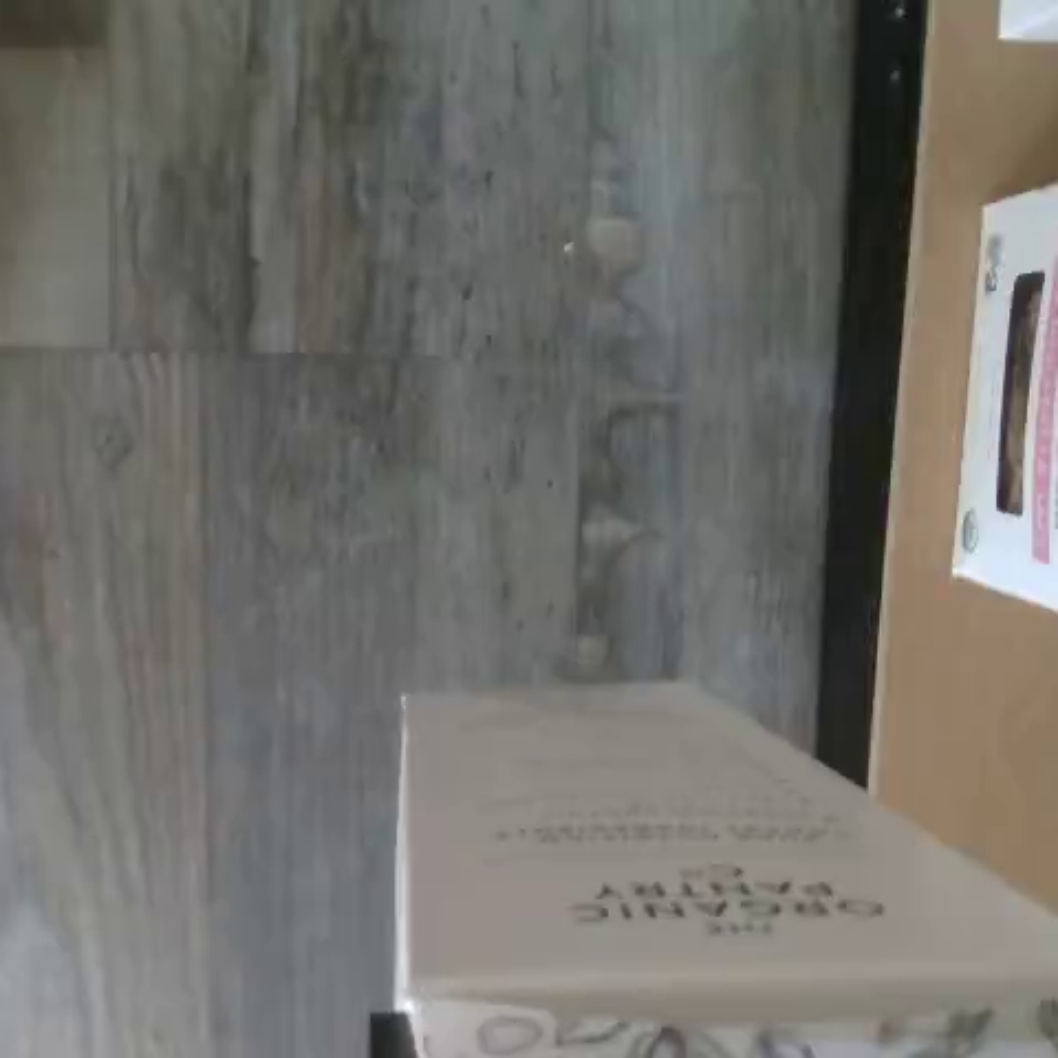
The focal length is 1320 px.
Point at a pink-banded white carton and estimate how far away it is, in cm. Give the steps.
Position in the image: (1021, 422)
Edges: (1013, 197), (1013, 596)
Size in the image = 596 - 197 = 399 px
Real size ~ 12.0 cm
Depth = focal length * real size / size in the image = 1320 * 12.0 / 399 = 39.7 cm
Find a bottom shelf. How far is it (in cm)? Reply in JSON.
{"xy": [944, 463], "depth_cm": 43.5}
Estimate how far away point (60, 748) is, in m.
0.516
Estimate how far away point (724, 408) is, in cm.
50.3
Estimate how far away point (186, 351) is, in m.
0.496
